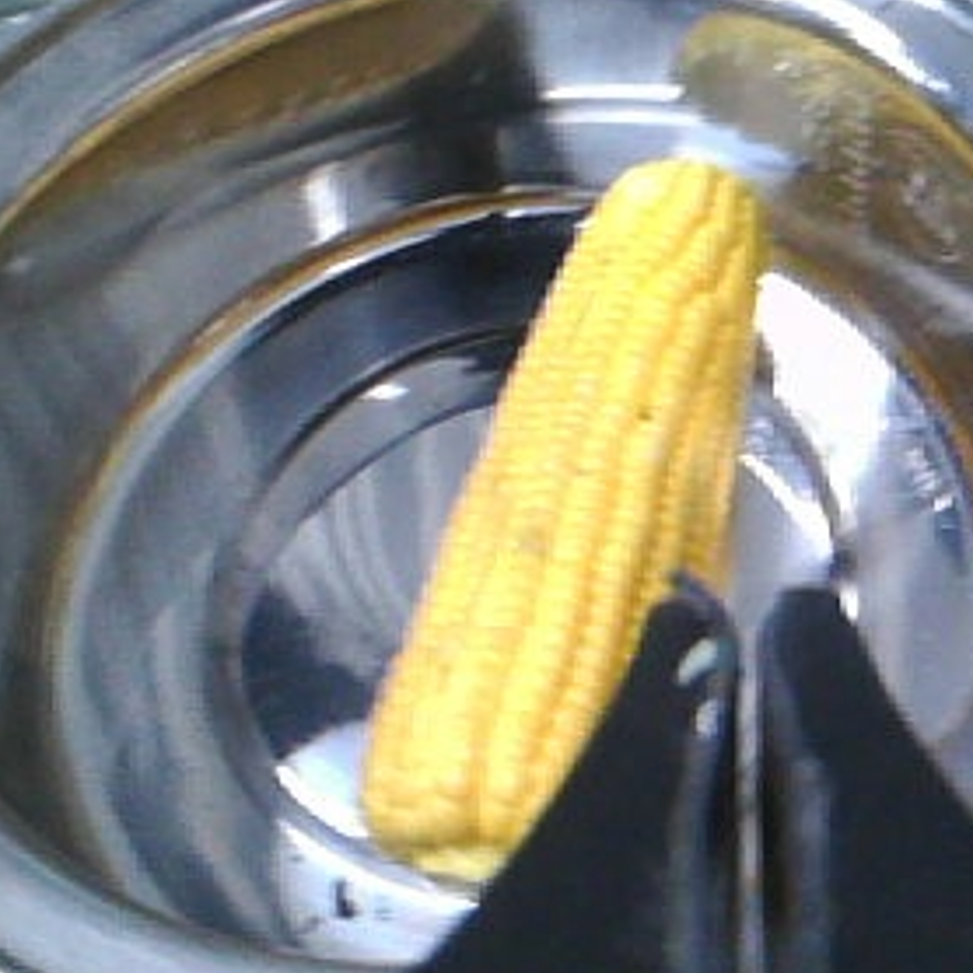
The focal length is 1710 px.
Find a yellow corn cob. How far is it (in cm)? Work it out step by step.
Position in the image: (596, 491)
Endpoints: (471, 476), (719, 580)
Apparent size = √((719 − 471)² + (580 − 476)²) = 269 px
Physical size ≈ 5.0 cm
Distance = focal length × physical size / apparent size = 1710 × 5.0 / 269 = 31.8 cm
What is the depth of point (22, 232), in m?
0.322
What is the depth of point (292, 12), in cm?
35.4
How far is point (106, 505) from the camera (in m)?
0.348
